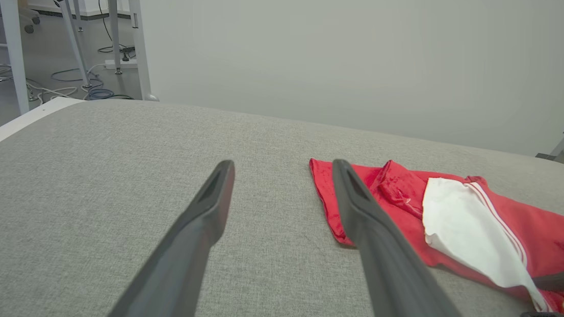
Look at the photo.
What distance is the spot at (261, 73) from the camera at? No need to be exact.
Approx. 64 cm

Please tell me the depth of the garment at pixel (396, 195) as seen from the camera. No need to be exact.
Approx. 28 cm

What distance separates the plain grey wall at pixel (355, 53) from the camera? No need to be exact.
Approx. 59 cm

If you stretched a string from the plain grey wall at pixel (355, 53) straight to the garment at pixel (396, 195), how long would it be? No need to be exact.
Approx. 43 cm

